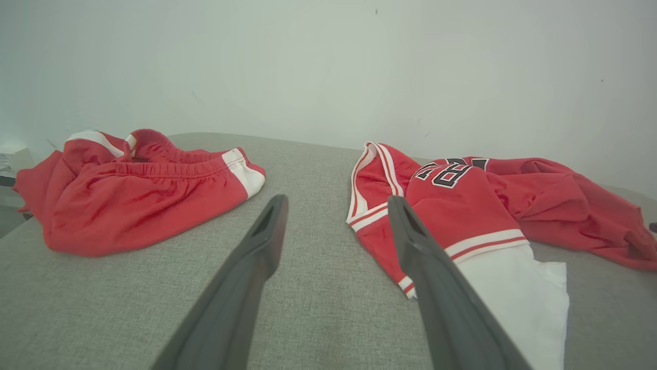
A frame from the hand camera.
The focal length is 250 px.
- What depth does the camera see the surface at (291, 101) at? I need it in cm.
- Around 58.8 cm.
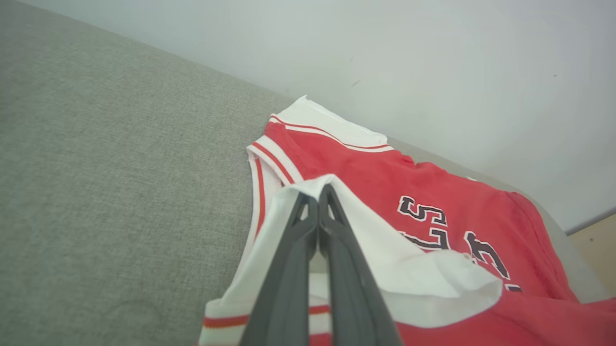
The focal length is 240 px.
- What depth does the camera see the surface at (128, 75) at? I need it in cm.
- Around 19.1 cm.
